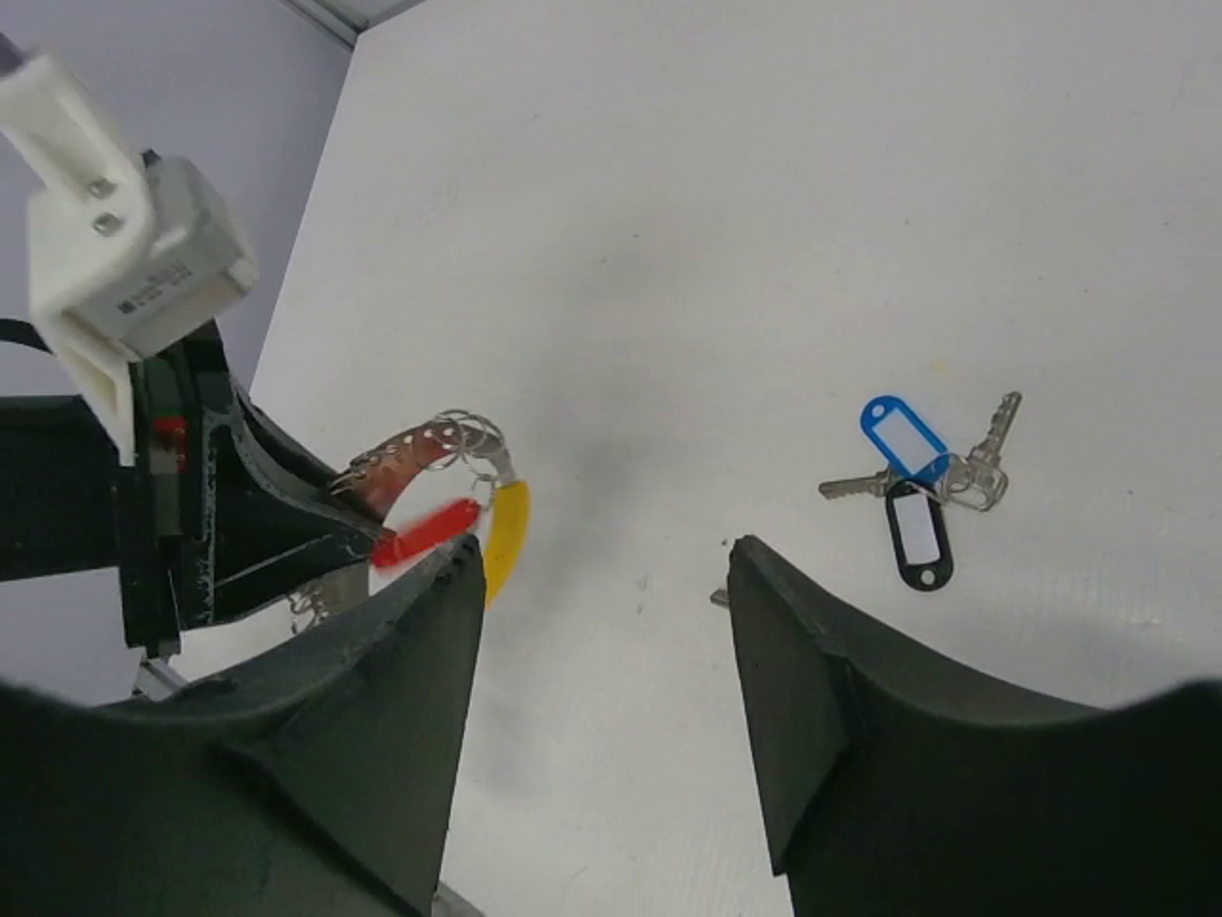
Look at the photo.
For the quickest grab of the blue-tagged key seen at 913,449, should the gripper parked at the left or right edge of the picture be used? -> right
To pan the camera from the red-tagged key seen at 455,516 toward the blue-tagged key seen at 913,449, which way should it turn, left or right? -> right
